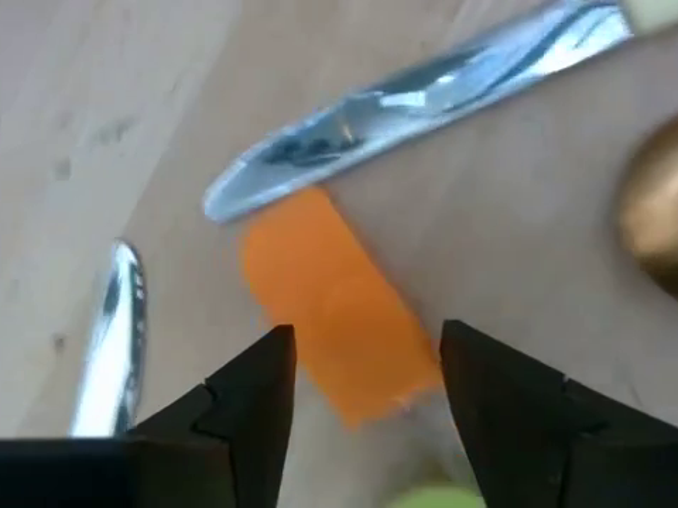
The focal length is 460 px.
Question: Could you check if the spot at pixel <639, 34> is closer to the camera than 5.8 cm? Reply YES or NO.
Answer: NO.

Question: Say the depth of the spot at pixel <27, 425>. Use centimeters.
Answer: About 13.3 cm.

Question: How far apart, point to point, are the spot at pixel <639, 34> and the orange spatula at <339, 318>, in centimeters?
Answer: About 9.4 cm.

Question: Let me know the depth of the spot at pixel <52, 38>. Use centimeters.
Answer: About 12.1 cm.

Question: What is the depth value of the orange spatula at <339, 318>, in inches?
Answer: About 4.5 in.

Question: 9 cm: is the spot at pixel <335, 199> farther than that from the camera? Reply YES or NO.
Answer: YES.

